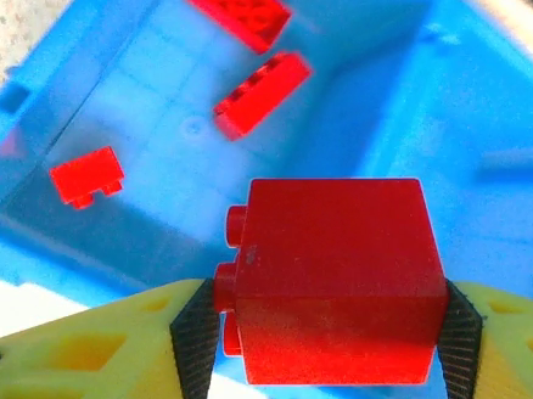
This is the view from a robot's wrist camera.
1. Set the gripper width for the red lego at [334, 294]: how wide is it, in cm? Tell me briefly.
Looks like 4.3 cm.
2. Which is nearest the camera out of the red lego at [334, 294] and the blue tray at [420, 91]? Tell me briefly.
I'd say the red lego.
